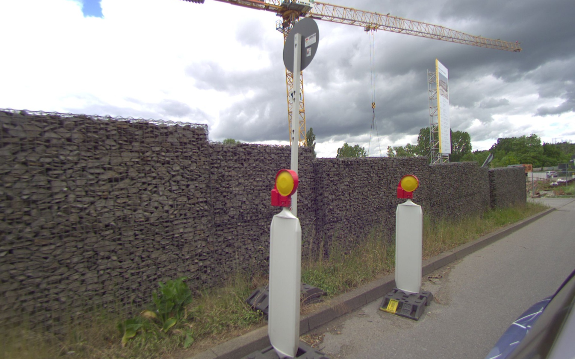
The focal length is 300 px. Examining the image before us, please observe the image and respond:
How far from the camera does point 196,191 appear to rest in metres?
3.35

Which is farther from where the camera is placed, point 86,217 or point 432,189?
point 432,189

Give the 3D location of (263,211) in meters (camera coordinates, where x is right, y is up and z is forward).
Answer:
(-0.28, -0.48, 4.20)

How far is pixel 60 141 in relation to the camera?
100 inches

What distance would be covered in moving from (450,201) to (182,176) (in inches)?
298

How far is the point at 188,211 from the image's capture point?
327 cm

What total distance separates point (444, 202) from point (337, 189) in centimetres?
452

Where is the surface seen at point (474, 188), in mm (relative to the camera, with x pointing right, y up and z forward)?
(6116, -380, 9534)

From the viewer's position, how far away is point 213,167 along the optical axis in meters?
3.73

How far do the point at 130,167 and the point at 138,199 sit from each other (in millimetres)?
308

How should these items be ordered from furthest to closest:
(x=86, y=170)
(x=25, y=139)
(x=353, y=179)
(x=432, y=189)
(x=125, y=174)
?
(x=432, y=189) → (x=353, y=179) → (x=125, y=174) → (x=86, y=170) → (x=25, y=139)

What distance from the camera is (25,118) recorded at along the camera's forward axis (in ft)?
7.93

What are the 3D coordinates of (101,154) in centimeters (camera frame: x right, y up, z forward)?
(-170, 19, 276)

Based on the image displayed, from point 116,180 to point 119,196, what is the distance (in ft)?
0.52

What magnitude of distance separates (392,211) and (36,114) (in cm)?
583

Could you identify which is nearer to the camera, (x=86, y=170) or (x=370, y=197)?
(x=86, y=170)

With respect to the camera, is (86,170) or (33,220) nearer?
(33,220)

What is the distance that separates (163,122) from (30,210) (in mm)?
1425

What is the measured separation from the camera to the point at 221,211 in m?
3.80

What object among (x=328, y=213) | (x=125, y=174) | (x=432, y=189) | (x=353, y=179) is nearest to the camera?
(x=125, y=174)

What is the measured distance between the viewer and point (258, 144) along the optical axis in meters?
4.32

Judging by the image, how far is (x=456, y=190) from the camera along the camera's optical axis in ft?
27.9

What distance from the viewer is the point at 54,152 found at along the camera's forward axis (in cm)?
251
